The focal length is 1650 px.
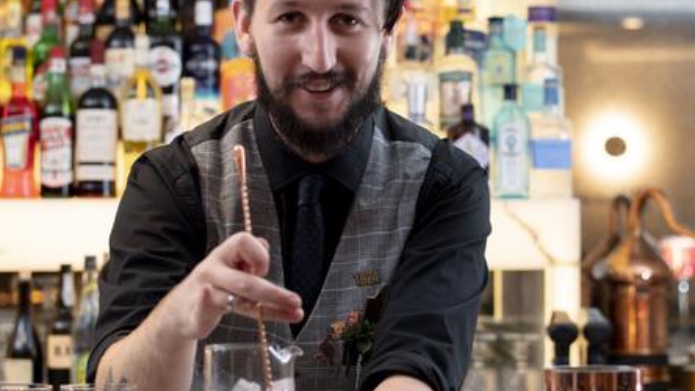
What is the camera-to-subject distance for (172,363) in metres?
1.58

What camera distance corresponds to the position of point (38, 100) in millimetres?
3488

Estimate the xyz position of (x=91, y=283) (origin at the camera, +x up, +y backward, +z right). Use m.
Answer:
(-0.18, -3.35, -0.52)

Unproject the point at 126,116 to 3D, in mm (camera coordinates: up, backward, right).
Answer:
(162, -3383, -455)

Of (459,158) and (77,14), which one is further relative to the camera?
(77,14)

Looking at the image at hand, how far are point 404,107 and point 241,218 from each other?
143cm

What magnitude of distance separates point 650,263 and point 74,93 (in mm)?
1268

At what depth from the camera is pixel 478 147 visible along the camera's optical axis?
11.1 feet

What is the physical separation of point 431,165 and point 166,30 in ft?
5.00

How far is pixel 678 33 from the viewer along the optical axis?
3.99m

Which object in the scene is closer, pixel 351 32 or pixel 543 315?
pixel 351 32

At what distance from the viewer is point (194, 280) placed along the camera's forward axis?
1.39 meters

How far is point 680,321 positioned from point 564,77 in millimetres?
642

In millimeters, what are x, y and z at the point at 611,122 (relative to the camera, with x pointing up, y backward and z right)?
(175, -3994, 635)

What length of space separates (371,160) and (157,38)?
150cm

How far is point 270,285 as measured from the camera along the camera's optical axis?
1323 millimetres

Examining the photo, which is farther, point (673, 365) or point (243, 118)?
point (673, 365)

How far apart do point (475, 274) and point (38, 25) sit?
72.5 inches

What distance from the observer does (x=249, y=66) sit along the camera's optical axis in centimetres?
335

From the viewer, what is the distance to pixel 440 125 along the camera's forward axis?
3.44 meters

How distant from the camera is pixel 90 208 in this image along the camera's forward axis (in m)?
3.34
